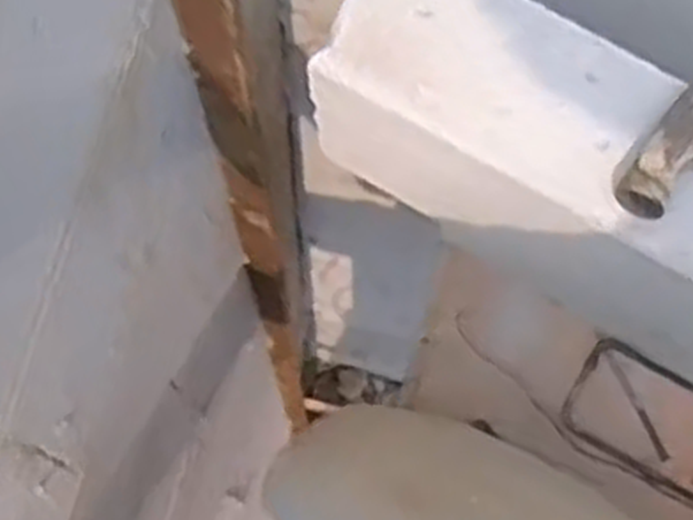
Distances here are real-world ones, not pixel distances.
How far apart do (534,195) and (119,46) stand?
23.8 cm

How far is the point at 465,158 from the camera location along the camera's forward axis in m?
0.618

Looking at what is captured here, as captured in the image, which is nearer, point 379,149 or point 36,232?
point 36,232

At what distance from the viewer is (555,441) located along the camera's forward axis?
29.53 inches

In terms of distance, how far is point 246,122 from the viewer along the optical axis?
0.822 m

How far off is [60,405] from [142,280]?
0.137 metres

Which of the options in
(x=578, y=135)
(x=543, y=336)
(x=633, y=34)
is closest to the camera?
(x=578, y=135)

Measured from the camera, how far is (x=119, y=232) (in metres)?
0.688

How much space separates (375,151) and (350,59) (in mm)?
87

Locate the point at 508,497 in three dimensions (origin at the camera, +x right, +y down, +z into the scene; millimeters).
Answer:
(82, 120, 561)

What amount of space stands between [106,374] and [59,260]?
171mm

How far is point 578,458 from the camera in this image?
0.749m

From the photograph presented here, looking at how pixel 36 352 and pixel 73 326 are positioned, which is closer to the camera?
pixel 36 352

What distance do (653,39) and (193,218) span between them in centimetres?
39.0

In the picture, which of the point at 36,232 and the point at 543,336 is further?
the point at 543,336

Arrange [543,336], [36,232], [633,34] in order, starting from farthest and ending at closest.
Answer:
[633,34] → [543,336] → [36,232]

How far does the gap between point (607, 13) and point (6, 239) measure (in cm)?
53.8

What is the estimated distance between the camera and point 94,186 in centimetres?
61.4

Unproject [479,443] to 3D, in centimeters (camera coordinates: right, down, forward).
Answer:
(7.3, 9.9, 60.5)

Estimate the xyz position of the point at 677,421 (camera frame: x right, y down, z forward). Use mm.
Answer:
(230, 112, 771)

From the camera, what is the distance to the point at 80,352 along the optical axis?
669 mm

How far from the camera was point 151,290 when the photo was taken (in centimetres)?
80.2

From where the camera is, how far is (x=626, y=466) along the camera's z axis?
29.75 inches
